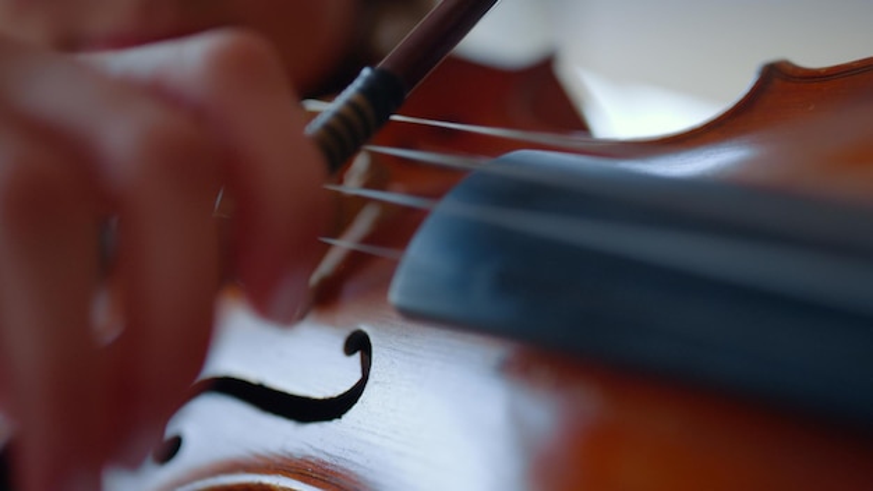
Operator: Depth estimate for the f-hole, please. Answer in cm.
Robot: 31.8 centimeters.
